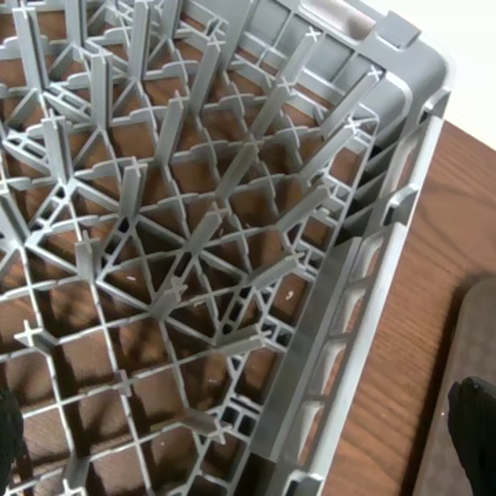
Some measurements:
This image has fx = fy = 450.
Euclidean distance to the grey plastic lattice dish rack at <104, 186> from fingertips	265 mm
